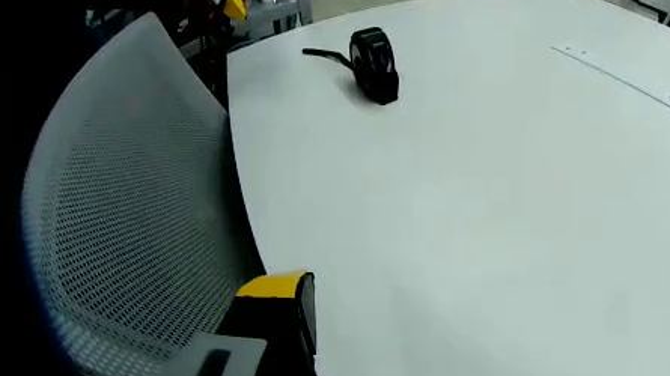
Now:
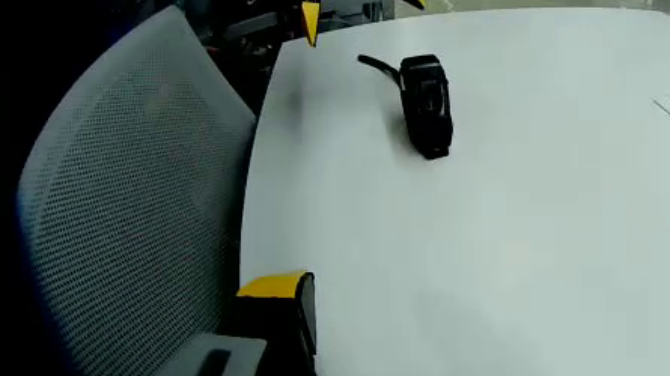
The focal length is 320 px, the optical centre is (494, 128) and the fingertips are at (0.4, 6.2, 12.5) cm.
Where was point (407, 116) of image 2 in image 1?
[360, 79]
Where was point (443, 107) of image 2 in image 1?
[390, 63]
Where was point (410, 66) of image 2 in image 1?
[360, 35]
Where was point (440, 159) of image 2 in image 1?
[392, 106]
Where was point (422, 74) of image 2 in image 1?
[371, 39]
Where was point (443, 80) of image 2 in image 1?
[387, 43]
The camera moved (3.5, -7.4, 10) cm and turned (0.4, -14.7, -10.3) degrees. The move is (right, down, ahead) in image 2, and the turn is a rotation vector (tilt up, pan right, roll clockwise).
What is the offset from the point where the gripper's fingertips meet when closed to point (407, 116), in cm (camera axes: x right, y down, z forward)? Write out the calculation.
Same point in image 1: (360, 79)
Lens distortion: too large to triangulate
Depth by eye ≈ 34.6 cm
Right of the camera ≈ -9.7 cm
Down from the camera ≈ -1.3 cm
From the fingertips = (right, down, depth) − fingertips = (-9.7, -1.3, 34.6) − (0.4, 6.2, 12.5) = (-10.1, -7.5, 22.1) cm
Would the fingertips close on that exact spot? no
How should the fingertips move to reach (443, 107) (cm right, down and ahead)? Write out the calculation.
Same point in image 1: (390, 63)
Lens distortion: too large to triangulate
Depth by eye ≈ 31.2 cm
Right of the camera = (x − centre x) × depth ÷ focal length = (443 − 494) × 31.2 ÷ 320 = -5.0 cm
Down from the camera = (y − centre y) × depth ÷ focal length = (107 − 128) × 31.2 ÷ 320 = -2.0 cm
From the fingertips = (right, down, depth) − fingertips = (-5.0, -2.0, 31.2) − (0.4, 6.2, 12.5) = (-5.4, -8.2, 18.7) cm
Would the fingertips close on that exact spot? no
